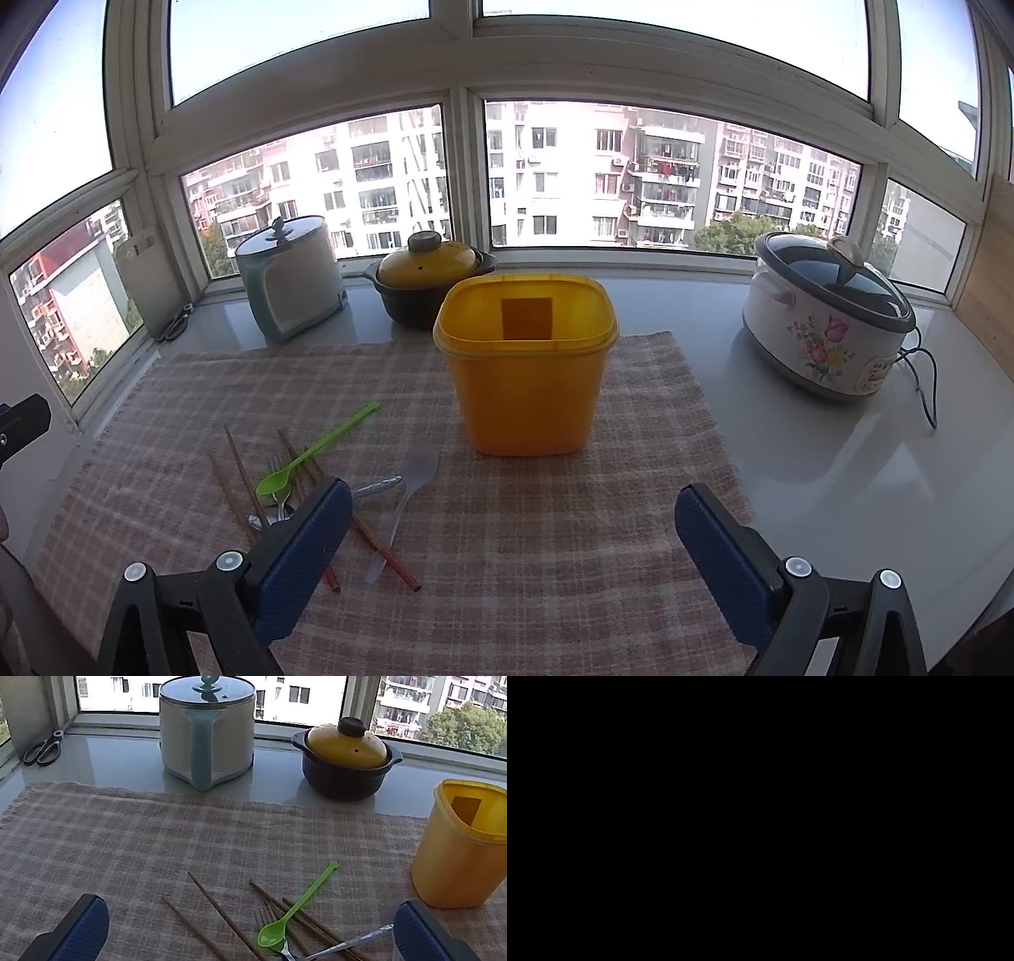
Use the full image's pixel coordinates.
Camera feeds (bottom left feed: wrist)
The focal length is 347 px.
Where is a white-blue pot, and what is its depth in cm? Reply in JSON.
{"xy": [207, 728], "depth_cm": 49.6}
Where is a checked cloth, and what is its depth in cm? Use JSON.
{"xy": [112, 852], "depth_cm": 45.1}
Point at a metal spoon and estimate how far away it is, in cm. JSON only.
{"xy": [337, 947], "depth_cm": 34.3}
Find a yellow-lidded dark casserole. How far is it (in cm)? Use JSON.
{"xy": [347, 761], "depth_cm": 53.2}
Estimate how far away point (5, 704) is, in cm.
55.4
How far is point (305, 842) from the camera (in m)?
0.49
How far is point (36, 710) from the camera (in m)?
0.66
